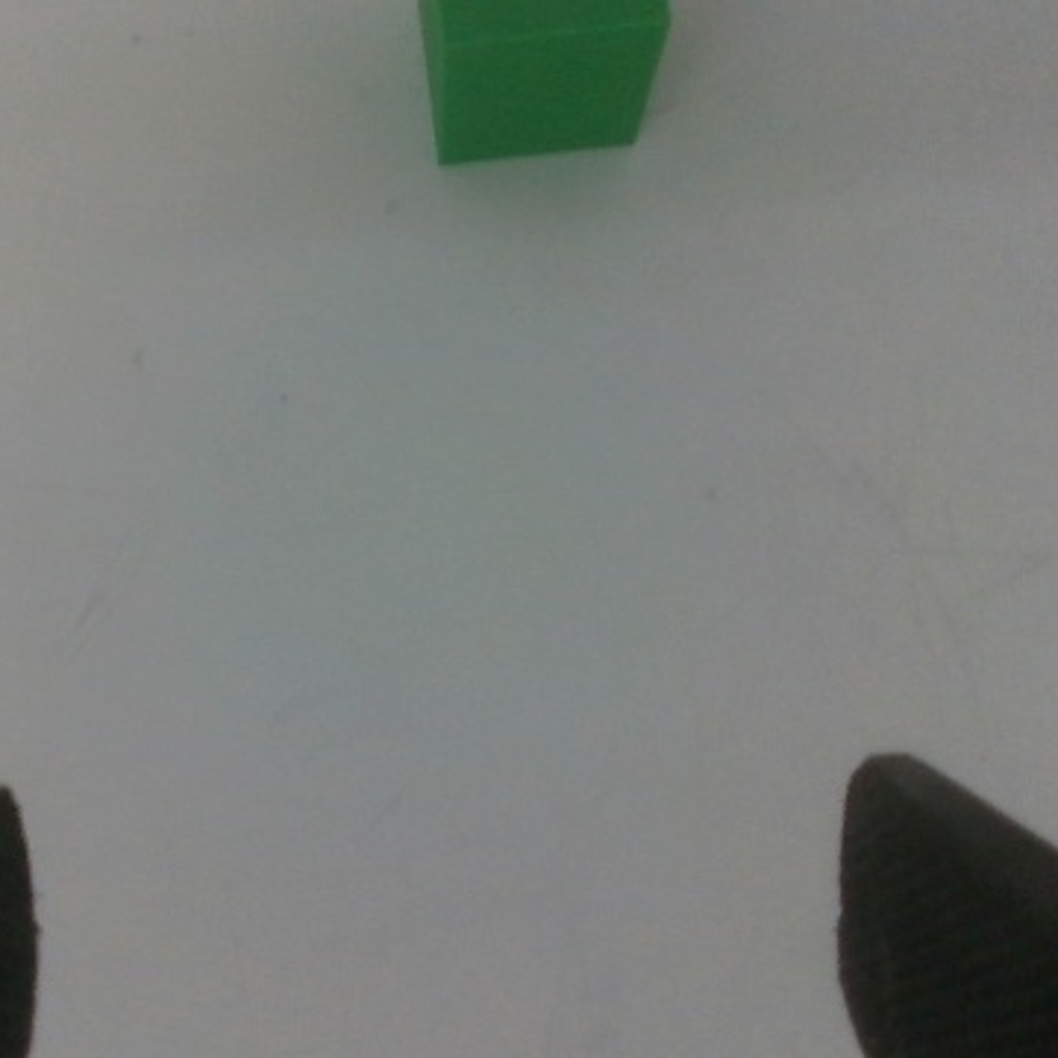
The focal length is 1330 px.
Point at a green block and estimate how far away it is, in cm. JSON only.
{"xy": [539, 63], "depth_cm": 30.5}
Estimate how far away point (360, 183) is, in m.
0.346
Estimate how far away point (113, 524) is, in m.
0.324
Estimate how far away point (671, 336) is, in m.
0.332
